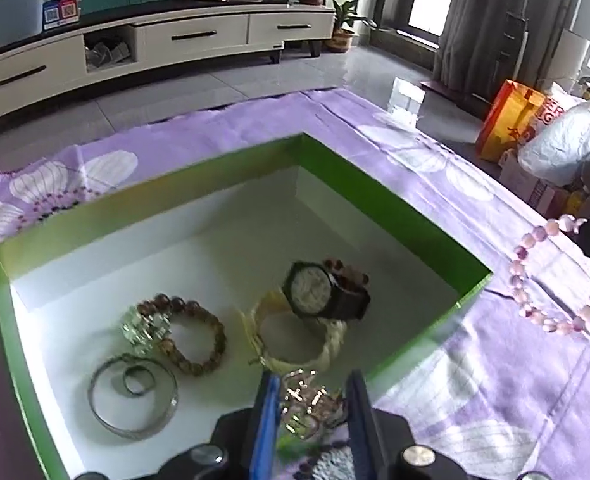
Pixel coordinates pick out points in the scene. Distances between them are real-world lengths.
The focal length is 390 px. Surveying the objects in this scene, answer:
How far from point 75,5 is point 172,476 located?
192.6 centimetres

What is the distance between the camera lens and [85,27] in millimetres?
1320

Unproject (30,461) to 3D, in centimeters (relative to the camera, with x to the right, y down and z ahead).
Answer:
(-16.9, 13.1, 17.1)

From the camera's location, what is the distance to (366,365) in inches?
10.02

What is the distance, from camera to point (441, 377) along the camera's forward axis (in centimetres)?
25.4

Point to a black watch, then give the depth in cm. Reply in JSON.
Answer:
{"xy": [326, 290], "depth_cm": 22.9}

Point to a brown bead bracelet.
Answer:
(190,334)

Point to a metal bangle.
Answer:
(133, 397)

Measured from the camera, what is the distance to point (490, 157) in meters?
1.461

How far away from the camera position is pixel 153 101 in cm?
159.1

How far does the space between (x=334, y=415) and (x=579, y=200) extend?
4.305ft

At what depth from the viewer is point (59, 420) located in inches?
7.55

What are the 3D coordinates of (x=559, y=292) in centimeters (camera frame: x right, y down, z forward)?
(27.4, 4.8, 33.4)

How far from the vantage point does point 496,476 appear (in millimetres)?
196

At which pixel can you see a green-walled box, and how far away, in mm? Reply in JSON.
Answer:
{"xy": [437, 242], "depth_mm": 265}

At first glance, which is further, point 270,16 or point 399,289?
point 270,16

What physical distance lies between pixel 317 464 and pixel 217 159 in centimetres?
23.1

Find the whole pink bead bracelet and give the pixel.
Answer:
(561, 277)

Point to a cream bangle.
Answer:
[298, 337]

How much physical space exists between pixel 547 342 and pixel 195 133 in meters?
0.459

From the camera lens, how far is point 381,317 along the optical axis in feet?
0.943

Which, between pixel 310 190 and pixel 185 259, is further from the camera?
pixel 310 190

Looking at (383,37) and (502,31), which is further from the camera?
(383,37)
